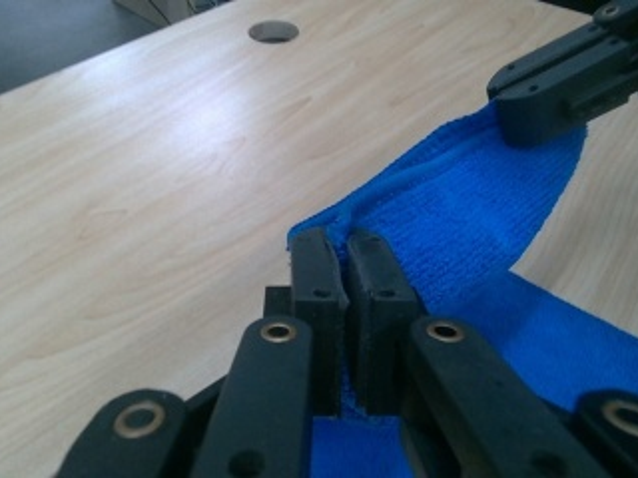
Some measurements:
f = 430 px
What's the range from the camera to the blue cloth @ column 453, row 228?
130 mm.
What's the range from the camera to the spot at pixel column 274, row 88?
353 mm.
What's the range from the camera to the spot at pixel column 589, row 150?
319 mm.
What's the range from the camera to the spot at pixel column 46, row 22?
1657 mm.
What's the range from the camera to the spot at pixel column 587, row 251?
257 mm.
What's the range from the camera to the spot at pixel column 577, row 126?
154 mm.
